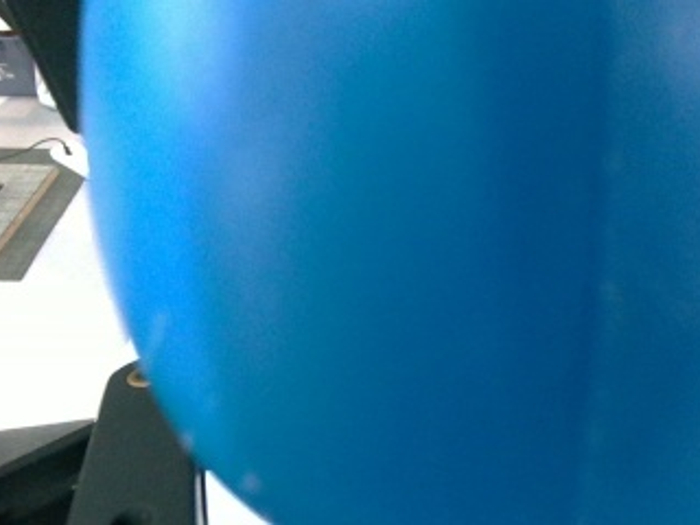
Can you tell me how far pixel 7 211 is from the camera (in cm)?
148.8

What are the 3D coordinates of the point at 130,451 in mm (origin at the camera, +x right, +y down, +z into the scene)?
(-33, 28, 70)

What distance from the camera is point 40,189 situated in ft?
5.174

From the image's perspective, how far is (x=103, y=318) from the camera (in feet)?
3.947

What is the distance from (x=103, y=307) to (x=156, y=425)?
51.50 inches

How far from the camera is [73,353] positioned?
112.4 cm

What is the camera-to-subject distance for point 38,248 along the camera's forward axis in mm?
1379

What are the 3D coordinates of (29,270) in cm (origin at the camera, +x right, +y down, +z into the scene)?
(-88.9, 2.1, 131.2)

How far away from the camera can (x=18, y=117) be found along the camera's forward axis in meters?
1.950

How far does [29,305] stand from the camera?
122.5cm

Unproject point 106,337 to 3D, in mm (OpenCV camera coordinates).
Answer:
(-598, 185, 1162)

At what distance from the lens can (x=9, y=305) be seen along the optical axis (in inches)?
48.11

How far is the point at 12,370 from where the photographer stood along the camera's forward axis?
1.083m
